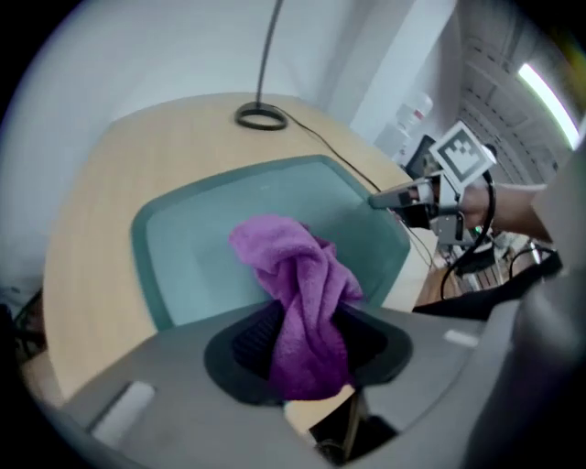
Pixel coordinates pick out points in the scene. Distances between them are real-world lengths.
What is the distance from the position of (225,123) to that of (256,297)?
40.0 cm

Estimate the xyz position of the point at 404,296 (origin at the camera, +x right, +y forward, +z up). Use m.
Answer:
(0.155, 0.157, -0.091)

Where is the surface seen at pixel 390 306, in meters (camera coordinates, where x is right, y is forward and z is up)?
(0.121, 0.144, -0.094)

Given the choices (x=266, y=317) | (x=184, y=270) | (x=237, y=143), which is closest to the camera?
(x=266, y=317)

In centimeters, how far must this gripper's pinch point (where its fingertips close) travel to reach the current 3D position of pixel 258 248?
5.6

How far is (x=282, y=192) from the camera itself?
193mm

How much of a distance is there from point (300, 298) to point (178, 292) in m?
0.114

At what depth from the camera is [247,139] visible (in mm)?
252

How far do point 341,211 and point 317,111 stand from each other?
0.647 meters

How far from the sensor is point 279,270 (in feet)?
0.356

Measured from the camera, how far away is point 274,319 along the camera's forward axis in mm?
93

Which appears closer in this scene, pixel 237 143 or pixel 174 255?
pixel 174 255

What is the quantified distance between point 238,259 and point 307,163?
0.707ft

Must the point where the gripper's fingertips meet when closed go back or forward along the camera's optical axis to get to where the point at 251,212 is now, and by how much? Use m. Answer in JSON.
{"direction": "forward", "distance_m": 0.053}

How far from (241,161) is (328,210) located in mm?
165

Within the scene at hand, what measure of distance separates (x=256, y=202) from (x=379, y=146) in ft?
4.869

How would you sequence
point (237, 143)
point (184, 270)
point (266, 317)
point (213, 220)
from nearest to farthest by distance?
point (266, 317) < point (184, 270) < point (213, 220) < point (237, 143)

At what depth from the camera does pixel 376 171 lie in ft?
1.105

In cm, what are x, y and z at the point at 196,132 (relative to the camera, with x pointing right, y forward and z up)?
(-22.5, 23.0, 22.8)

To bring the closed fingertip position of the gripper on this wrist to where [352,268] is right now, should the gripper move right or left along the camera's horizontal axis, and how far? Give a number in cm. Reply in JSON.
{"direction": "right", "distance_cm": 6.0}

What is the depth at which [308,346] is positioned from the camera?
0.089 m

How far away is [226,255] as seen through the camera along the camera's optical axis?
0.431 feet

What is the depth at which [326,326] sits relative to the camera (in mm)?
90

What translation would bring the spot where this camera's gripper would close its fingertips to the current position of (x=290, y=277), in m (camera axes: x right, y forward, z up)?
(-0.012, -0.003, 0.018)

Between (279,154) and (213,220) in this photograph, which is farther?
(279,154)

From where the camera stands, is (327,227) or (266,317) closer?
(266,317)

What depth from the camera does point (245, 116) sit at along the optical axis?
12.27 inches
